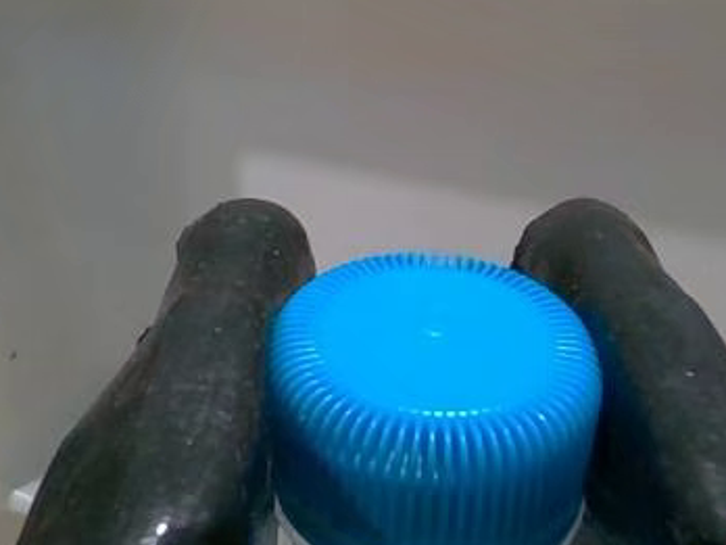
**In terms of depth, which comes first from the camera: the surface at <533, 157> or the blue cap @ <430, 393>?**
The blue cap @ <430, 393>.

**How far from the camera would you say the surface at <395, 372> is? A rough figure will do.**
7 centimeters.

**I'd like to know the distance between the blue cap @ <430, 393> and the surface at <307, 168>. A rough figure will do.**
16 centimeters.

**Can you tell how far the surface at <297, 285> is from the camera? A rough figure will do.**
8 centimeters.

**Which is closest to the camera between the surface at <420, 429> and the surface at <455, 163>?**
The surface at <420, 429>.

